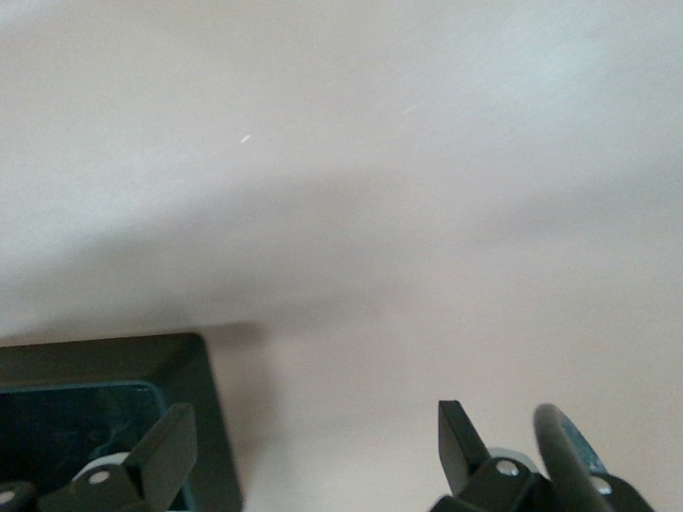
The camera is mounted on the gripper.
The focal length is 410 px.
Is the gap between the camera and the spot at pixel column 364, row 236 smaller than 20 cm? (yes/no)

no

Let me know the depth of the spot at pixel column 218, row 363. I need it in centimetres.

42.7 cm

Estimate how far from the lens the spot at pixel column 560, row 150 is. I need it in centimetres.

33.4 cm

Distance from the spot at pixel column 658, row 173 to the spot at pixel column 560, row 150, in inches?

3.1 in

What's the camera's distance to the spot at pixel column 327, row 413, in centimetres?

43.1 cm

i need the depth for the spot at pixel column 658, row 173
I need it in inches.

13.0 in

